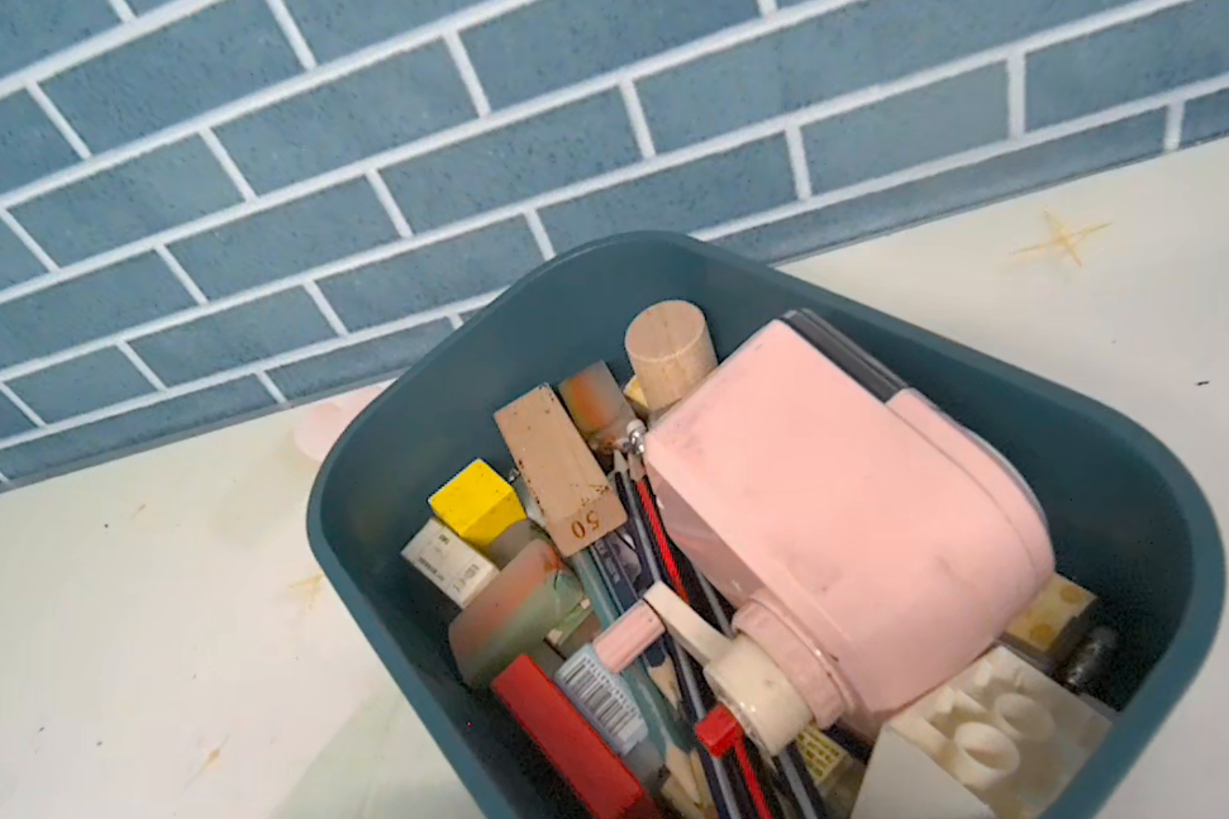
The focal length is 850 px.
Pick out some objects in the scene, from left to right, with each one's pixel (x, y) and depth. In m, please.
1. white eraser: [452, 566]; 0.300 m
2. yellow block: [477, 504]; 0.317 m
3. wooden block: [575, 498]; 0.283 m
4. wooden block: [595, 403]; 0.327 m
5. beige wooden cylinder: [670, 351]; 0.301 m
6. pink plastic bottle: [867, 548]; 0.194 m

